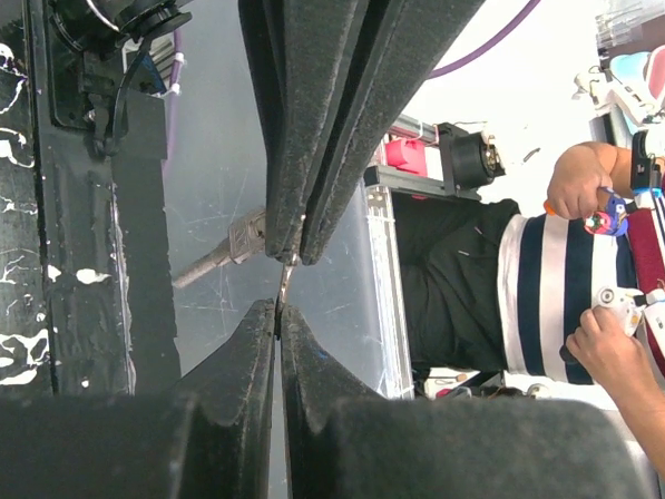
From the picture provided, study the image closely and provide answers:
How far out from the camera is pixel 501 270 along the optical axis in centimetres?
98.4

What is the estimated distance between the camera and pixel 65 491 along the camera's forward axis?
0.03 meters

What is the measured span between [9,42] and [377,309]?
1.927ft

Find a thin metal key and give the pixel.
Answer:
(284, 283)

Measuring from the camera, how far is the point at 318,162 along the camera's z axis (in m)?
0.11

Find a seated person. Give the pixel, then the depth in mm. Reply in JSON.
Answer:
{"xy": [599, 274], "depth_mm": 914}

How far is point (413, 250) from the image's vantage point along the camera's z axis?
108.8cm

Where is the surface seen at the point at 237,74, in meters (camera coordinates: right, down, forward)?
(-0.116, -0.214, 0.581)

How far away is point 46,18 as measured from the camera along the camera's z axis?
0.39 m

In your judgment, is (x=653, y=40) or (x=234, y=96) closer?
(x=234, y=96)

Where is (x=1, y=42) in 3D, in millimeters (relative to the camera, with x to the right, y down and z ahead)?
(-265, -167, 361)

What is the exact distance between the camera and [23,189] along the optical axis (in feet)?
1.19

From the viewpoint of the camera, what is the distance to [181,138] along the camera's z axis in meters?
0.50

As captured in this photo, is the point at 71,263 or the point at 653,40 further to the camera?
the point at 653,40

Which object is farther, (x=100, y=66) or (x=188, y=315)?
(x=188, y=315)

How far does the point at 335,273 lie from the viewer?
69.5cm

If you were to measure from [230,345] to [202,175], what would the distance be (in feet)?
1.45

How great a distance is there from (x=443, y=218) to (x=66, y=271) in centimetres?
84.4

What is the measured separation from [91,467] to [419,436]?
22 mm
